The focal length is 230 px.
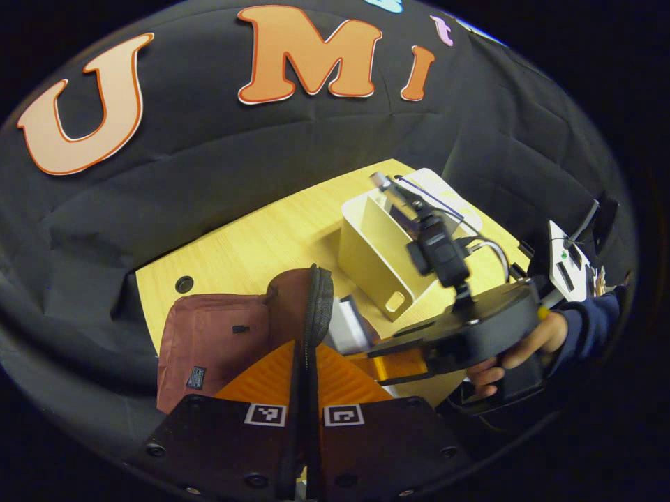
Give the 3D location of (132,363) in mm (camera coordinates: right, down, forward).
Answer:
(-498, 335, 318)

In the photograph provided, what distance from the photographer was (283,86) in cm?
32.1

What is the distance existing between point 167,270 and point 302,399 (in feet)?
2.017

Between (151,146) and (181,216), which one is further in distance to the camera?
(181,216)

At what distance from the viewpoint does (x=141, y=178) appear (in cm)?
29.3

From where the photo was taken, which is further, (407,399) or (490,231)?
(490,231)

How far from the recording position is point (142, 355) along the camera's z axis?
0.347 meters

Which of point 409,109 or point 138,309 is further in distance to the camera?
point 409,109

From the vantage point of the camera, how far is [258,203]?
0.629 meters

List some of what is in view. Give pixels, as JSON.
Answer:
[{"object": "maroon schoolbag", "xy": [216, 335]}]

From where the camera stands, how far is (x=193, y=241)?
564 mm

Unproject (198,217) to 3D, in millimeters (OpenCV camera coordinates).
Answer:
(-351, -104, 496)

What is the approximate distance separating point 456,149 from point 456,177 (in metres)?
0.213

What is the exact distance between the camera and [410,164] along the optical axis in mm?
991

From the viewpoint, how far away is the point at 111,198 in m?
0.267

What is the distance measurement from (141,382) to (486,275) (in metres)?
1.069

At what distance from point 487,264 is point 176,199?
908mm

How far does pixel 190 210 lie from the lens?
0.456 meters
